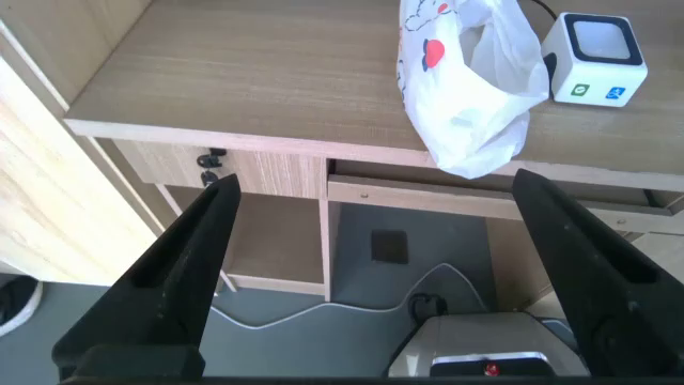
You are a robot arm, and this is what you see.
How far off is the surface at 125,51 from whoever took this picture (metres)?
0.507 m.
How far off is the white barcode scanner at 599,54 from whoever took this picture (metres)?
0.437 m.
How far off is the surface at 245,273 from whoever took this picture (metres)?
0.940 m.
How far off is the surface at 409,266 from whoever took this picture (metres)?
1.073 m.
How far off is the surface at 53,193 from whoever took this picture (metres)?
0.591 m.
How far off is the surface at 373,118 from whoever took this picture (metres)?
0.442 m.
